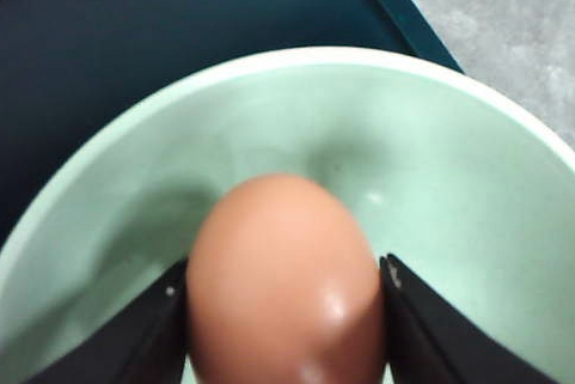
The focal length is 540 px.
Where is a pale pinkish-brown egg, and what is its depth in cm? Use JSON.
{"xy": [288, 330], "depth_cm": 9.4}
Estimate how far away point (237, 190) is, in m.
0.116
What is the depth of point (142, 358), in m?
0.086
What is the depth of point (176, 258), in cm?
14.7
